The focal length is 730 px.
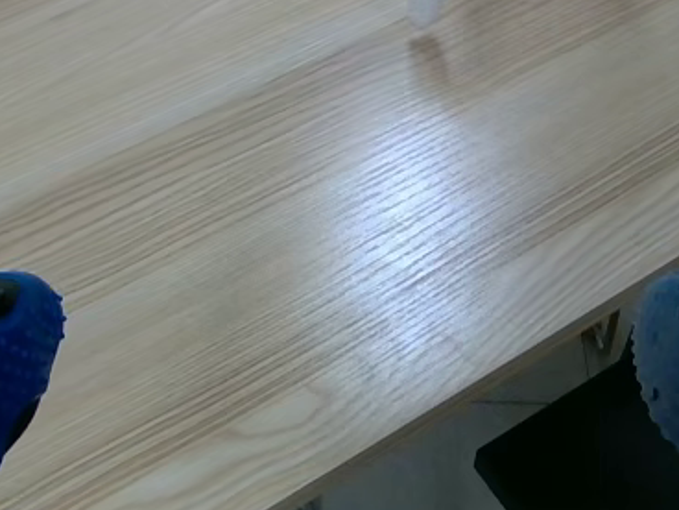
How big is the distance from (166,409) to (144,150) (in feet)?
0.482

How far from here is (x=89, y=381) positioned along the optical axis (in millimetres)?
293

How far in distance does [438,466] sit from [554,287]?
2.557 ft

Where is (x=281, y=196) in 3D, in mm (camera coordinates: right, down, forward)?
(-28, -27, 345)

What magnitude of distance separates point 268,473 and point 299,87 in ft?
0.687

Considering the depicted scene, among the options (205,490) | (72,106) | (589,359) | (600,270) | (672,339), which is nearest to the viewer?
(672,339)

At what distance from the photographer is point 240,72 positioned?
0.399 metres

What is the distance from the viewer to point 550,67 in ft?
1.255

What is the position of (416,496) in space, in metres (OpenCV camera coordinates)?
(0.105, 0.335, 1.008)

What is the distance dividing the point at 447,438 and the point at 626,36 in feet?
2.496

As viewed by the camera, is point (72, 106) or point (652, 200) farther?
point (72, 106)

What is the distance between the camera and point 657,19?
1.306ft

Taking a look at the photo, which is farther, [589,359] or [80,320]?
[589,359]

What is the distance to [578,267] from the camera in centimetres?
31.0

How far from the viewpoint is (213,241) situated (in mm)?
332

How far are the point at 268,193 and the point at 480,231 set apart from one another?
0.328 feet

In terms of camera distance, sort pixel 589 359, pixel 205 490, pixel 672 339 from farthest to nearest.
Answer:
pixel 589 359
pixel 205 490
pixel 672 339

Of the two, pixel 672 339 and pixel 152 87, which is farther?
pixel 152 87

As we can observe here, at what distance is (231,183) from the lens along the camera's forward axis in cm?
35.2

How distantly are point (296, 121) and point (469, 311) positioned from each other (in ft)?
0.457

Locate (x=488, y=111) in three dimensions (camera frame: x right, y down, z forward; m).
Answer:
(0.073, -0.071, 0.367)

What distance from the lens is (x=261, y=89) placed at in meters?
0.391

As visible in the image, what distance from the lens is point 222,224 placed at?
1.107 feet
